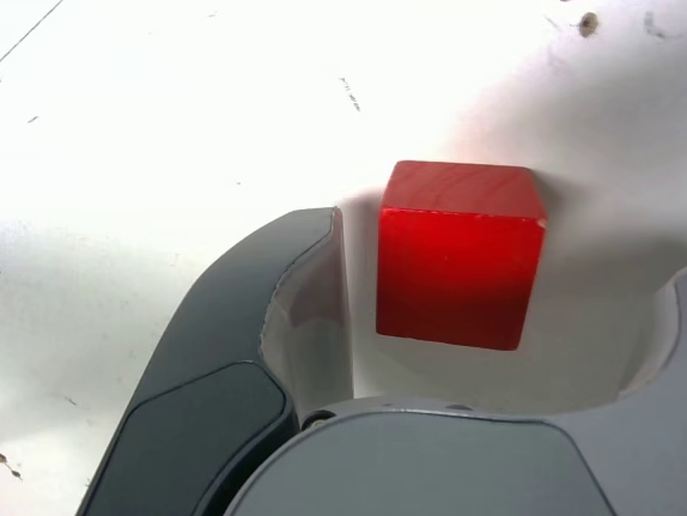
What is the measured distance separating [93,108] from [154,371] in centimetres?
13.0

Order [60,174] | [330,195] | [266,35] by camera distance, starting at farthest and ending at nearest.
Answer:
1. [60,174]
2. [330,195]
3. [266,35]

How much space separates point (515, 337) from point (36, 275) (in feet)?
0.685

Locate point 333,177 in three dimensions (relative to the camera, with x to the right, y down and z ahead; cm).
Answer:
(-0.3, -2.7, 15.8)

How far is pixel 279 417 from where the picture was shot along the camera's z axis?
67 mm

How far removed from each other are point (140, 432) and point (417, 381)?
0.141m

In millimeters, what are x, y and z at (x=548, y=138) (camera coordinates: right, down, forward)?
(60, -35, 137)

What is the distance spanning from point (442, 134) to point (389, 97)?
20mm

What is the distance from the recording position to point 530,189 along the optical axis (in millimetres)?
126

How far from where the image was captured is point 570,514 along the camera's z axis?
0.049 meters

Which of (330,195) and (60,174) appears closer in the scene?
(330,195)

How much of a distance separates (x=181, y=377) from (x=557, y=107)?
12.2 centimetres

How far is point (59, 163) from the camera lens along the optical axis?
0.181m

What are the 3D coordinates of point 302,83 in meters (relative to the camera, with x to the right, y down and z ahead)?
(-0.013, -0.055, 0.146)

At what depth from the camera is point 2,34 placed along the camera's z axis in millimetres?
160

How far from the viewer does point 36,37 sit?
15.8 cm

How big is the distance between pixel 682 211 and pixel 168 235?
0.580ft

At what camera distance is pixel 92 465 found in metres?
0.280

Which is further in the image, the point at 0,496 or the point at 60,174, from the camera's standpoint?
the point at 0,496

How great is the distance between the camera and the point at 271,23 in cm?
13.9

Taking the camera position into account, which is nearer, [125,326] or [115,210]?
[115,210]

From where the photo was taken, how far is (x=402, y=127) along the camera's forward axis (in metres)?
0.145

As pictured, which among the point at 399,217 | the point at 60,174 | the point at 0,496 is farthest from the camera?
the point at 0,496
